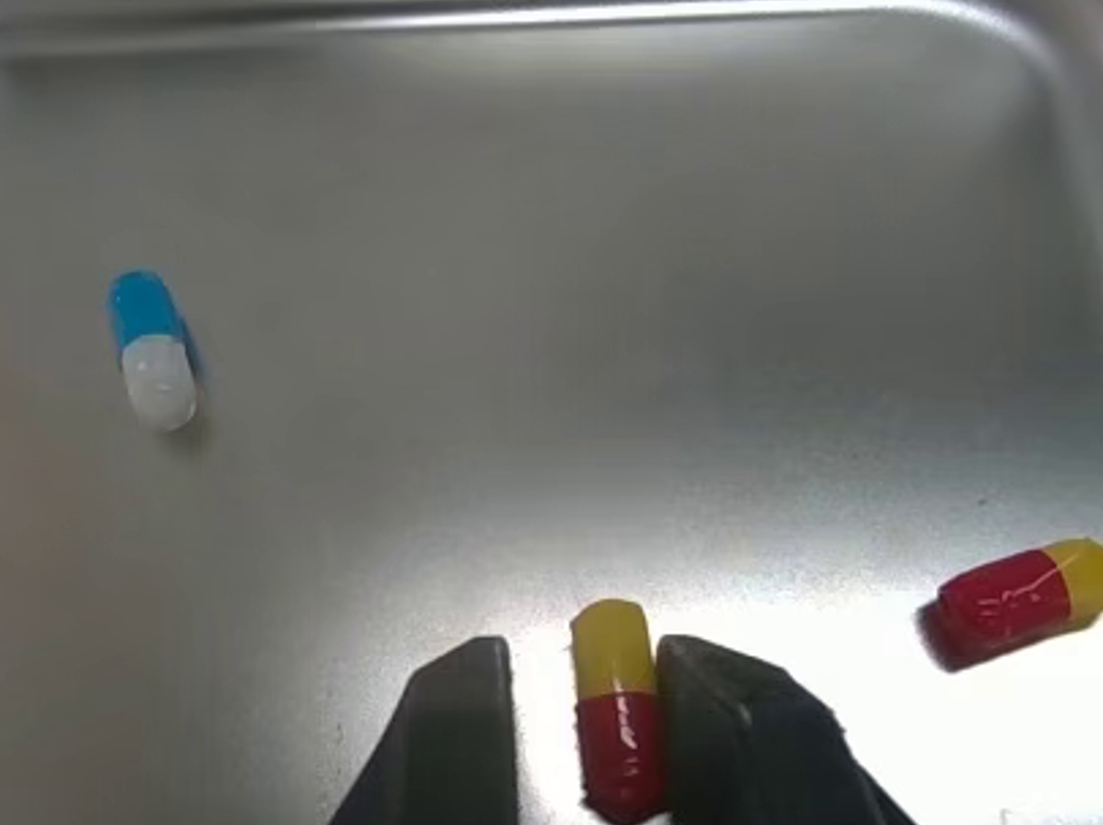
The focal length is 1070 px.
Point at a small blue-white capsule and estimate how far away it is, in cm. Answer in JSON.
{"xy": [153, 344], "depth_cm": 11.5}
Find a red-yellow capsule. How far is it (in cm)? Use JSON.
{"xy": [614, 652], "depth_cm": 10.1}
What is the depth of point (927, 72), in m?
0.13
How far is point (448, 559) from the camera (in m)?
0.11
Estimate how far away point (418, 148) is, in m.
0.13
